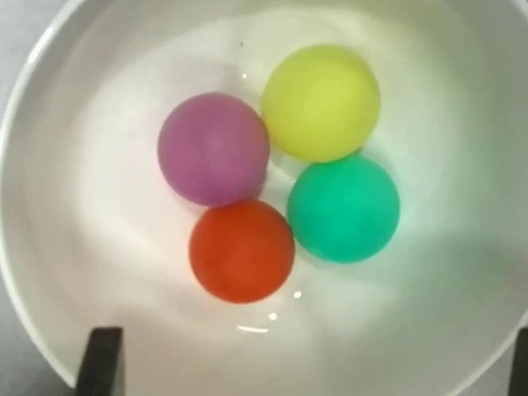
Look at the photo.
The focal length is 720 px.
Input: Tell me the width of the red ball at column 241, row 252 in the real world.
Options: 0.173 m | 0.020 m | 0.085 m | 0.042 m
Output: 0.042 m
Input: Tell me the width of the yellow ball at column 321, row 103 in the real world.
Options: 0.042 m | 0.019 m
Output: 0.042 m
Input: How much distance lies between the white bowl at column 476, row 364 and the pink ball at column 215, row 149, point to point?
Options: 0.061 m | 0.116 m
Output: 0.116 m
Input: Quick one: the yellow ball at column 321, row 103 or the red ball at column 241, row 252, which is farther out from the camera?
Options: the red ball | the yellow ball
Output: the red ball
